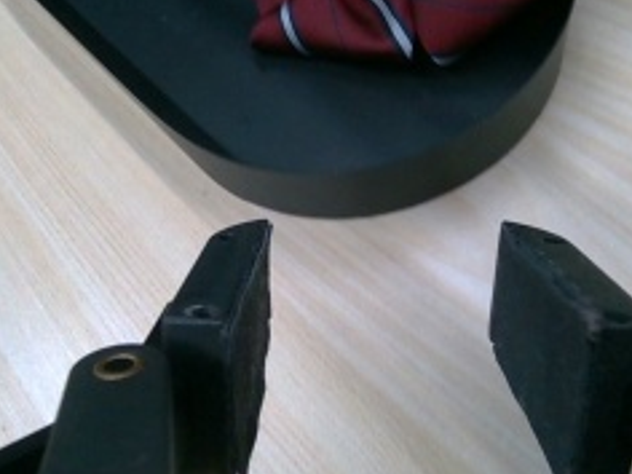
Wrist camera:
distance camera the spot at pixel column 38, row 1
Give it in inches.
10.5 in
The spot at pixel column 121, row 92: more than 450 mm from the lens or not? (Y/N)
N
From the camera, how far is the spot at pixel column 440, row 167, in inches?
6.7 in
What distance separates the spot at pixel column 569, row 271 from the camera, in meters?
0.081 m
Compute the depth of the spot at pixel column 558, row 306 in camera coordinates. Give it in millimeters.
77 mm
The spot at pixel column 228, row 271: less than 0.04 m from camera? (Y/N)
N
